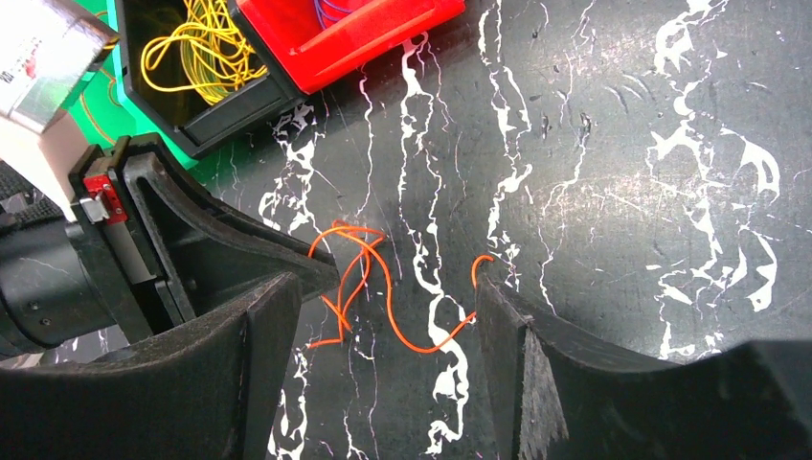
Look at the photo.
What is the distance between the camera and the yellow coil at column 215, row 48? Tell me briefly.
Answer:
Looks like 35.4 centimetres.
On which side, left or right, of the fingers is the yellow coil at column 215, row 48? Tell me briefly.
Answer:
Left!
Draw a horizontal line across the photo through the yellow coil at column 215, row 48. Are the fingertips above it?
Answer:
No.
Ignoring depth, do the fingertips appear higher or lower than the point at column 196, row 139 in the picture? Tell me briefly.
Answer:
In the picture, the fingertips appear lower than the point at column 196, row 139.
